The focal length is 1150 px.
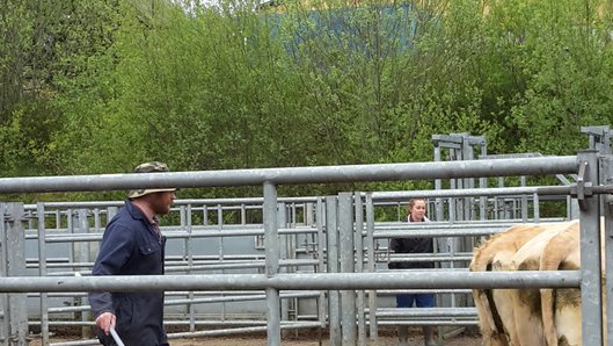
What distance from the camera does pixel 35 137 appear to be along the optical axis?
29.2 meters

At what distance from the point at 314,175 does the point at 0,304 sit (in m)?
8.77

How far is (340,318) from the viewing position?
1151 cm

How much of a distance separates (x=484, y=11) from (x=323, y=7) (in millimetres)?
4226

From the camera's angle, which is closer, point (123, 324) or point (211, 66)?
point (123, 324)

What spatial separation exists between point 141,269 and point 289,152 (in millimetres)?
16672

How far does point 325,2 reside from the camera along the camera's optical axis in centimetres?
2228

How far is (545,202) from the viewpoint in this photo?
57.2 feet

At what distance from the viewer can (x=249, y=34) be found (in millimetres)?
23290

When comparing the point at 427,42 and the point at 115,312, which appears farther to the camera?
the point at 427,42

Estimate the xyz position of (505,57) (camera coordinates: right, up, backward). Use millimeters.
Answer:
(4063, 2351, -23379)

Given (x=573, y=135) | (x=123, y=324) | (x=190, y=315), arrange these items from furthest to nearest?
1. (x=573, y=135)
2. (x=190, y=315)
3. (x=123, y=324)

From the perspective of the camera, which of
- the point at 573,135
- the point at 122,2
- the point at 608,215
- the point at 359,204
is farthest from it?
the point at 122,2

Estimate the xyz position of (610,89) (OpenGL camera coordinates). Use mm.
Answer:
(5495, 1506, -20617)

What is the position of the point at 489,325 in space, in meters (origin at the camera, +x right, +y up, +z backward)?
(1.06, -0.88, -6.59)

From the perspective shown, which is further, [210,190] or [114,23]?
[114,23]

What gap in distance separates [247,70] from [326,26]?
6.27 feet

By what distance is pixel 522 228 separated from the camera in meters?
6.15

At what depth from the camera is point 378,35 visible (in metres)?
21.8

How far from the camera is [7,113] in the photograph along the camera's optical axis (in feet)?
95.9

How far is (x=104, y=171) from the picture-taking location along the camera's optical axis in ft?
78.2

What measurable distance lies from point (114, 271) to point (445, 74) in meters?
16.9

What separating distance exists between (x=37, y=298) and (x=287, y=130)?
9570mm
